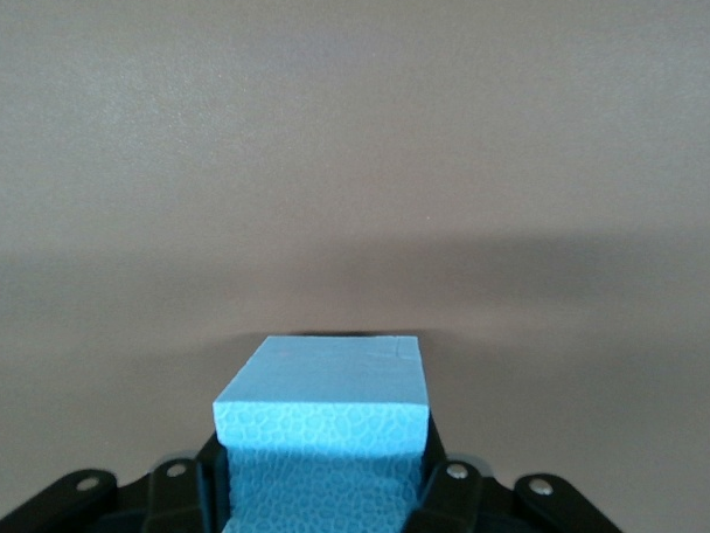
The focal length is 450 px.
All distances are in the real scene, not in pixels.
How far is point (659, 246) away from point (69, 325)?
0.259m

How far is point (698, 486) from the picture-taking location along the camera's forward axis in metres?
0.208

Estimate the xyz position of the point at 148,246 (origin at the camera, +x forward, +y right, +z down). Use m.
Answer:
(0.193, -0.088, -0.009)

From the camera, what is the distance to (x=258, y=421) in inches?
4.89

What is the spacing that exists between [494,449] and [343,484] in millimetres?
108

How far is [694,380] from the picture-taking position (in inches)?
7.84

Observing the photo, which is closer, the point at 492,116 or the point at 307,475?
the point at 307,475

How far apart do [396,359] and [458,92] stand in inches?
4.26

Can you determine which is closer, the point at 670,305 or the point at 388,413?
the point at 388,413

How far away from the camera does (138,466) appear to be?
0.695ft

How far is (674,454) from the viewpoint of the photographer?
0.674 ft

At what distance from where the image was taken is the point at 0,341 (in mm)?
202

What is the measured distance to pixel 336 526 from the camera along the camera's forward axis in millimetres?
126

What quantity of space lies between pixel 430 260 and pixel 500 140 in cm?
5.7

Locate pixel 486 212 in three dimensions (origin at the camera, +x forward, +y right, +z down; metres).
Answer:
(0.188, 0.055, -0.023)

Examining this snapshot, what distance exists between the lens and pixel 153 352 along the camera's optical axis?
202mm

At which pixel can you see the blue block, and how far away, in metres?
(326, 434), 0.124 metres
